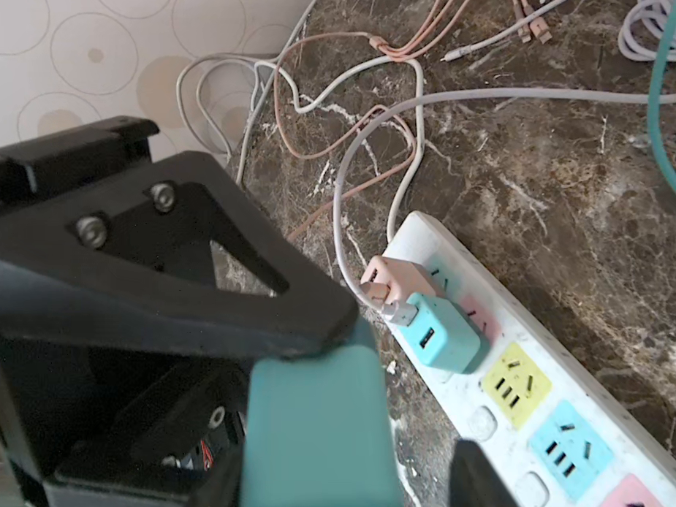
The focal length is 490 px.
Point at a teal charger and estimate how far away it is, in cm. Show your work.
Location: (319, 486)
Endpoints: (242, 474), (396, 474)
Apparent size = 396 - 242 = 154 px
Physical size ≈ 2.5 cm
Distance from the camera = focal length · physical size / apparent size = 490 · 2.5 / 154 = 8.0 cm
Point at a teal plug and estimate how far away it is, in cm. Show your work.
Location: (441, 337)
Endpoints: (414, 354), (462, 313)
Apparent size = √((462 - 414)² + (354 - 313)²) = 63 px
Physical size ≈ 3.8 cm
Distance from the camera = focal length · physical size / apparent size = 490 · 3.8 / 63 = 29.6 cm
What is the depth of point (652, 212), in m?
0.290
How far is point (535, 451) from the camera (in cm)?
26.9
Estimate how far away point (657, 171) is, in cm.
29.6
